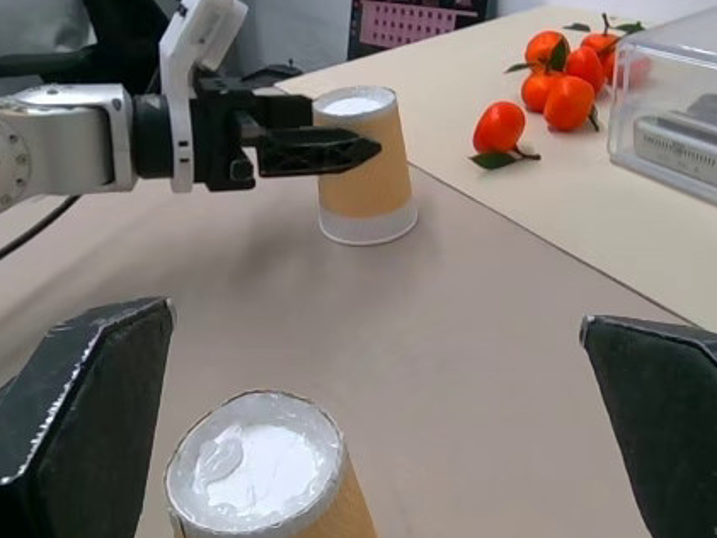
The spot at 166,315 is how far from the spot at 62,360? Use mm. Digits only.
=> 28
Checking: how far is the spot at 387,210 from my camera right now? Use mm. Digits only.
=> 450
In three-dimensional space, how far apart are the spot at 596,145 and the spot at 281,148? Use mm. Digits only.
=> 292
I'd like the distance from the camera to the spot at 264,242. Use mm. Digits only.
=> 476
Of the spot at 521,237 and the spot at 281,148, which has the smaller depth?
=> spot at 281,148
